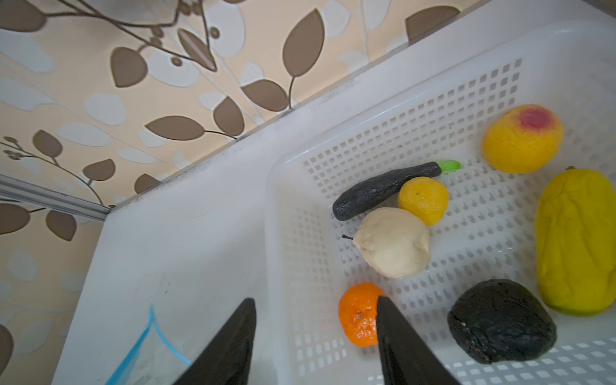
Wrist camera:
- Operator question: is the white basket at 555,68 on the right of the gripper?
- yes
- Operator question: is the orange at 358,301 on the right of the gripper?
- yes
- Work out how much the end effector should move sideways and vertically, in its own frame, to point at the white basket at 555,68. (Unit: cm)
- right 23.7 cm, up 9.0 cm
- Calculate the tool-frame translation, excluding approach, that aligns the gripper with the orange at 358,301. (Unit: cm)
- right 4.6 cm, down 11.5 cm
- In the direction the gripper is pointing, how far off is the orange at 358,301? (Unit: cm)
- approx. 8.9 cm
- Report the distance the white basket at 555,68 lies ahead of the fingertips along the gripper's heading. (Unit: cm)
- approx. 17.3 cm
